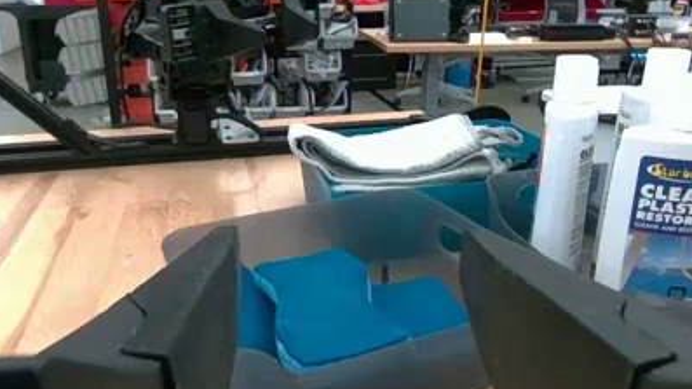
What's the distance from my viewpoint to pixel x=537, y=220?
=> ~40.5 centimetres.
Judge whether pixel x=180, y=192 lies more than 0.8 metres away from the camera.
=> No.
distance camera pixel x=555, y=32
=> ~253.9 centimetres.
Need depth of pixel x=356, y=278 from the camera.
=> ~36.5 centimetres.
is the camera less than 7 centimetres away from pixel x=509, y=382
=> No.
